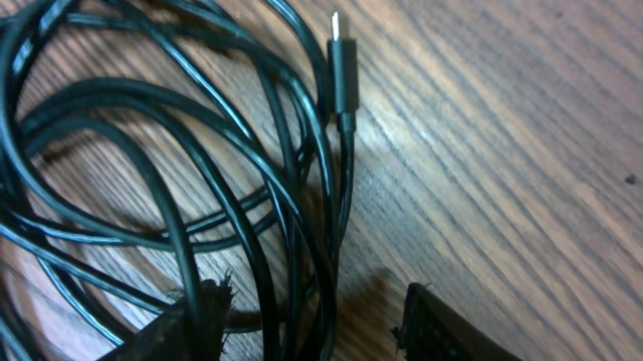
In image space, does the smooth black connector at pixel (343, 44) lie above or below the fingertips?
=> above
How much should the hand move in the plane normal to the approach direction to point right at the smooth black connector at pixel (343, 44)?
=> 0.8 cm right and 6.7 cm up
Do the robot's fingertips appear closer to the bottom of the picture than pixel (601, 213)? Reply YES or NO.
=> YES
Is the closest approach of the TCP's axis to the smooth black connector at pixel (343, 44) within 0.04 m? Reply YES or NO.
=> NO
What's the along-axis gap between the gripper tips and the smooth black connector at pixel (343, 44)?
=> about 4.6 cm
